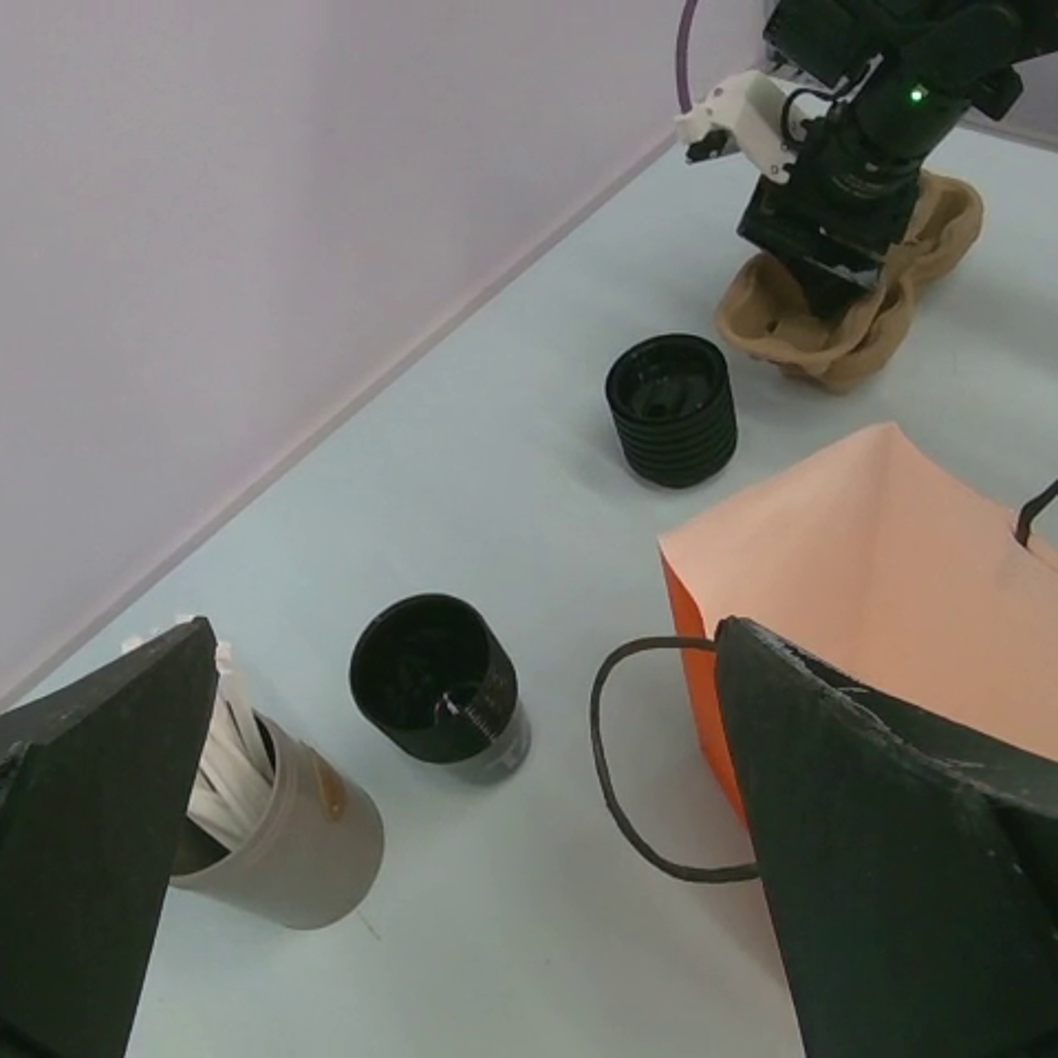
Would a line sliding down from the top of the photo reach the cup before the black lid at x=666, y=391?
A. no
B. yes
Answer:
A
Coming at the black lid from the side opposite the cup: is that the right or left in the camera image?
A. right
B. left
Answer:
A
A person facing toward the camera: which side of the black lid is the cup on for them, right or left?
A. right
B. left
Answer:
A
